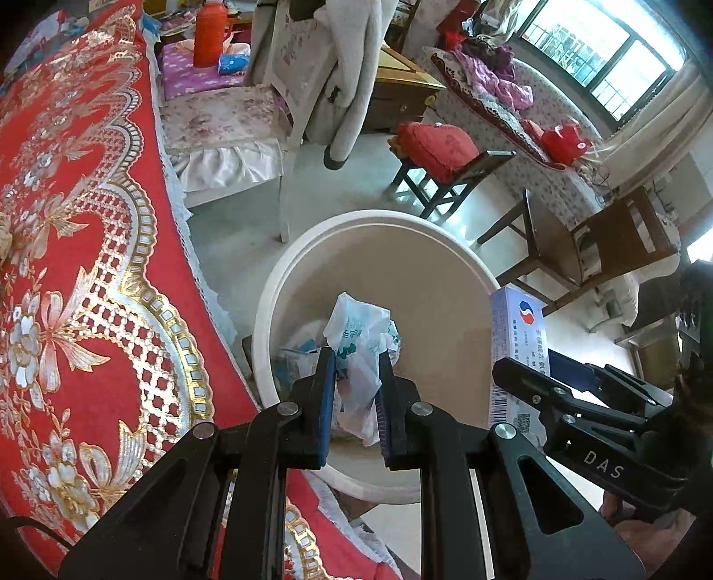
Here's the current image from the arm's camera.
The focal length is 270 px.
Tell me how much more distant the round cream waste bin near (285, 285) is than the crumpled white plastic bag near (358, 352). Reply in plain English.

Along the optical axis, the round cream waste bin near (285, 285) is offset behind the crumpled white plastic bag near (358, 352) by 8.9 centimeters.

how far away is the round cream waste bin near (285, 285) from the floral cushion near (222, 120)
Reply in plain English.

From the floral cushion near (222, 120) to the round cream waste bin near (285, 285) it is 63.7 centimeters.

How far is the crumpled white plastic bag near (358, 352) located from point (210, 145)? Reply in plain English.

The segment joining the crumpled white plastic bag near (358, 352) and point (210, 145) has a length of 65.3 centimeters.

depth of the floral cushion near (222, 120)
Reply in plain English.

Measured from the camera, the floral cushion near (222, 120) is 56.1 centimeters away.

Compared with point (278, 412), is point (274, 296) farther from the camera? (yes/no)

yes

